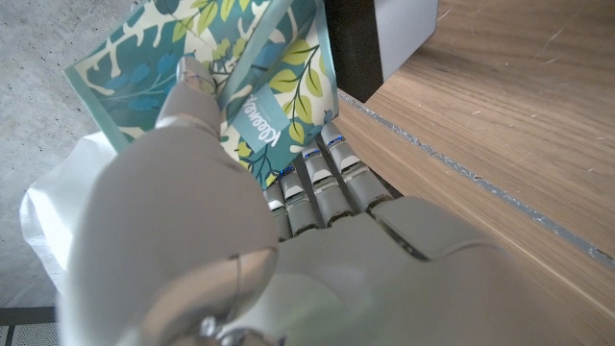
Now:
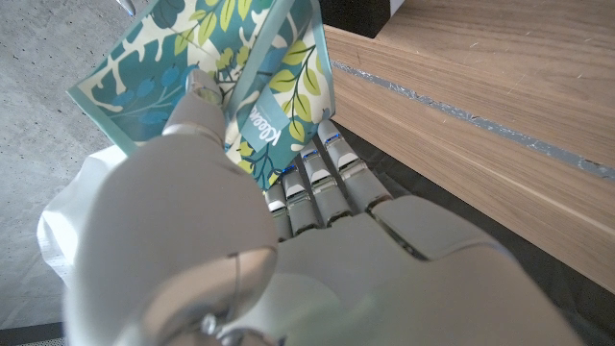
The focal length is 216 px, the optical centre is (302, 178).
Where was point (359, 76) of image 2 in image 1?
[363, 111]
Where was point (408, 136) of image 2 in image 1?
[411, 176]
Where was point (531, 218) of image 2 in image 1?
[538, 285]
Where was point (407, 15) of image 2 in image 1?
[409, 70]
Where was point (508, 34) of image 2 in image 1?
[513, 111]
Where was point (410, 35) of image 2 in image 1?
[412, 87]
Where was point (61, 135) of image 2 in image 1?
[77, 133]
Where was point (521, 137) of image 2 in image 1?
[526, 209]
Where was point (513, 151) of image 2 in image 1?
[518, 219]
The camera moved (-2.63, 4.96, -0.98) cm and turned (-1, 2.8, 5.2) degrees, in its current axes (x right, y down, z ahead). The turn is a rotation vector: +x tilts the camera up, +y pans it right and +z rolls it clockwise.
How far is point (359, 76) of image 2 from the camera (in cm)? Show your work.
Match in image 1: (363, 111)
Lens distortion: small, but non-square pixels can throw off triangulation
Estimated depth ≈ 41.0 cm
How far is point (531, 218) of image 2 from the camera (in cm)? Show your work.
Match in image 1: (538, 285)
Lens distortion: small, but non-square pixels can throw off triangulation
Estimated depth ≈ 35.5 cm
